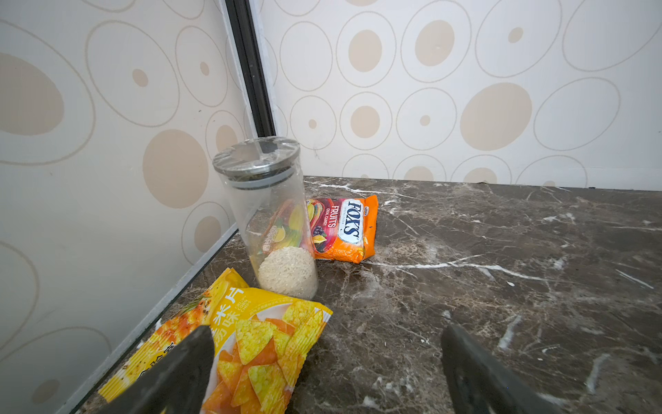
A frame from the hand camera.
**Side offset from my fingertips to the candy bag @ (x=340, y=229), in inches?**
Right by 0.6 inches.

**From the end effector's own viewpoint, up or down to point at the yellow chip bag @ (x=257, y=344)?
A) up B) down**
B)

**Quick one: depth of the yellow chip bag @ (x=257, y=344)?
A) 7.0 inches B) 4.8 inches**
A)

**In this wrist-cam shot, is the jar @ (x=272, y=222) right of the fingers?
A) Yes B) No**
B)

**how much do we shift the wrist sideways to center the fingers on the yellow chip bag @ (x=257, y=344)
A) left by 2.1 inches B) right by 2.1 inches**
A)

**remaining fingertip advance to the jar @ (x=272, y=222)?
A) 4.1 inches B) 1.6 inches C) 2.5 inches D) 1.0 inches**
A)

